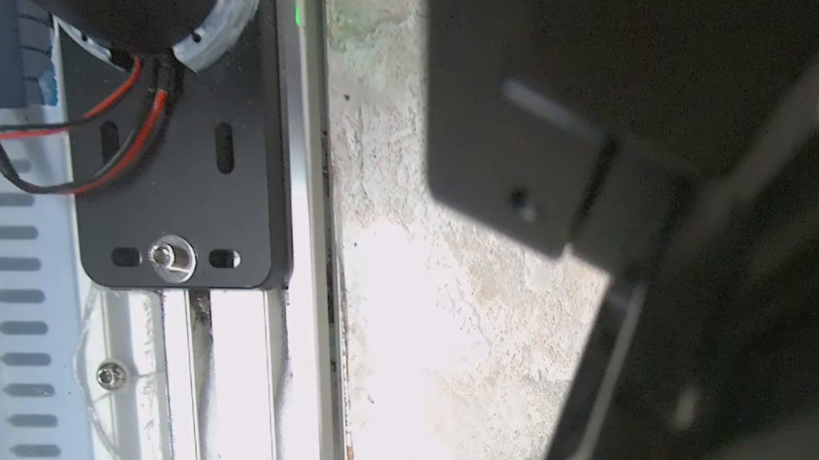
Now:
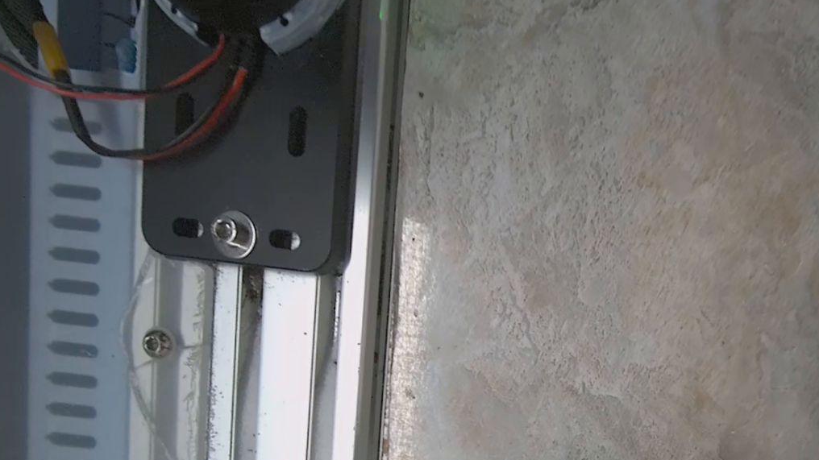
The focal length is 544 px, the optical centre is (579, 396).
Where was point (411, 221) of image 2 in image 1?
[351, 227]
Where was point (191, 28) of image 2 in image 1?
[104, 55]
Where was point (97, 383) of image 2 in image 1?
[57, 421]
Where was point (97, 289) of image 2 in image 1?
[45, 328]
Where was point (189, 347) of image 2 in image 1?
[143, 376]
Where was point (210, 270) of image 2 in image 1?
[156, 296]
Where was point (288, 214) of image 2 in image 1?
[225, 233]
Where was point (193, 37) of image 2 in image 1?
[107, 63]
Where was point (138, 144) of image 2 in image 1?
[67, 178]
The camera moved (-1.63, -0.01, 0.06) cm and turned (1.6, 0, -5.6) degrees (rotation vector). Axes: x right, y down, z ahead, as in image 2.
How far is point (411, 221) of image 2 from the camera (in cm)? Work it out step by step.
In image 1: (351, 227)
Lens distortion: small, but non-square pixels can throw off triangulation
Estimated depth ≈ 20.6 cm
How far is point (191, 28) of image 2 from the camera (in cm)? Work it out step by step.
In image 1: (104, 55)
Lens distortion: small, but non-square pixels can throw off triangulation
Estimated depth ≈ 18.1 cm
